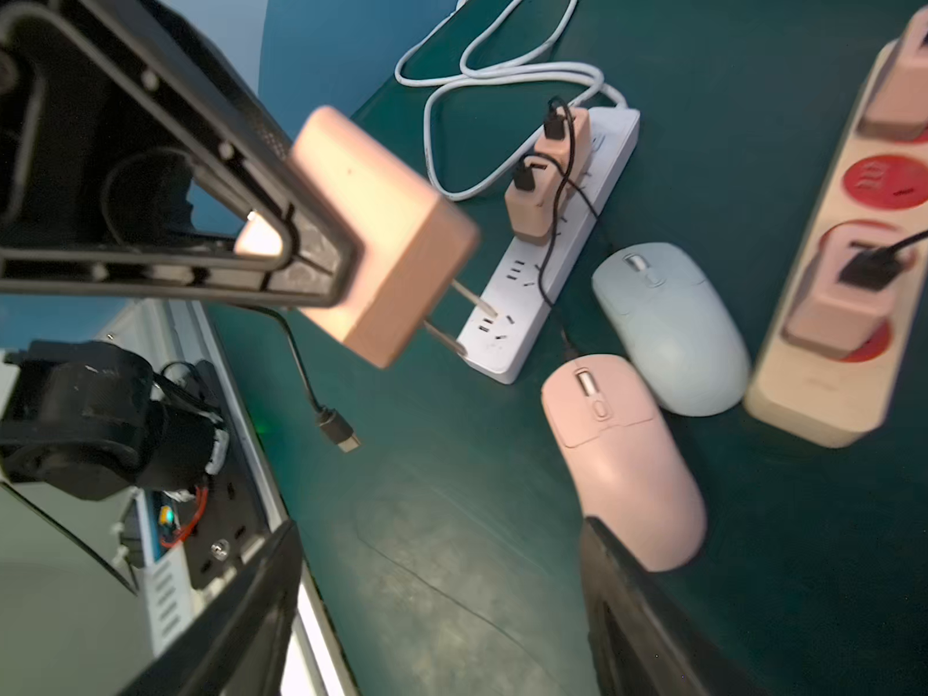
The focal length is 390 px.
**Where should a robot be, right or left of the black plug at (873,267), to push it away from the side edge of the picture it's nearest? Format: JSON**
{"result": "right"}

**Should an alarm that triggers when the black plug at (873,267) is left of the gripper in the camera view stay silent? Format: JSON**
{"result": "yes"}

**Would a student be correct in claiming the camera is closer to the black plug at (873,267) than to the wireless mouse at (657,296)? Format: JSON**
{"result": "yes"}

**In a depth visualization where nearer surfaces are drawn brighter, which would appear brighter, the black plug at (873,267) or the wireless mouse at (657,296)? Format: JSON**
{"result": "the black plug"}

